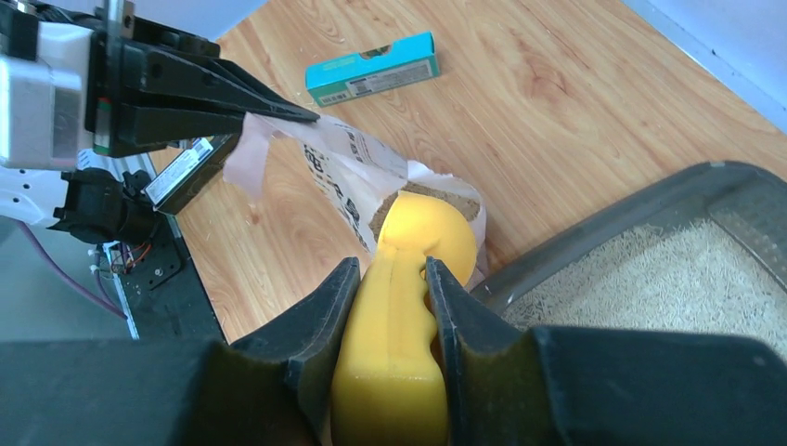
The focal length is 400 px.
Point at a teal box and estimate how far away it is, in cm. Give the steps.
Position in the image: (345, 78)
Opposite edges: (307, 88), (434, 53)
Size in pixels = sqrt((434 - 307)^2 + (88 - 53)^2) = 132 px
Physical size ≈ 18.3 cm
Distance from the camera = focal length * physical size / size in pixels = 400 * 18.3 / 132 = 55.5 cm
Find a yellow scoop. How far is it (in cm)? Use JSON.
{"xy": [389, 404], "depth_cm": 7.8}
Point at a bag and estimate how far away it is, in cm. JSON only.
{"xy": [362, 172], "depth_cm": 27.2}
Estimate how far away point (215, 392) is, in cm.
3.8
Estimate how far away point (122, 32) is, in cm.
19.6
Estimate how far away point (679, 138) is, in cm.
46.9
